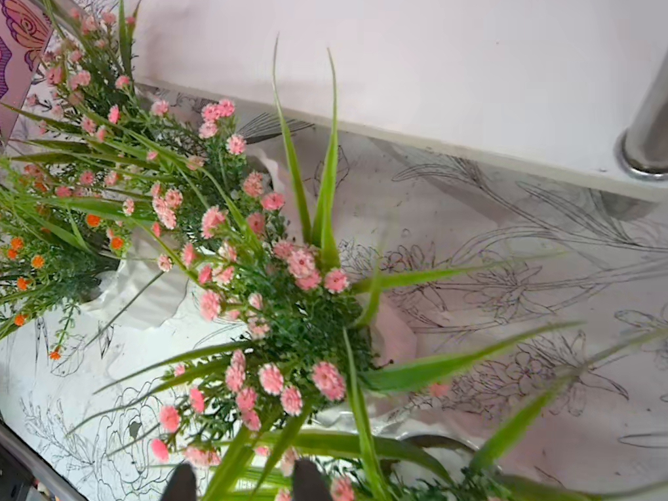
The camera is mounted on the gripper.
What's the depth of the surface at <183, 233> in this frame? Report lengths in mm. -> 244 mm
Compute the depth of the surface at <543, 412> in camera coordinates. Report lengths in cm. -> 29.1 cm
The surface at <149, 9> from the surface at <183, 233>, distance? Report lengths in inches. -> 12.4 in
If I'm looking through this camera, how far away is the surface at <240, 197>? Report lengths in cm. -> 24.5 cm
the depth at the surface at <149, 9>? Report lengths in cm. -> 43.2 cm
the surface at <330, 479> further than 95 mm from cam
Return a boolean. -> True
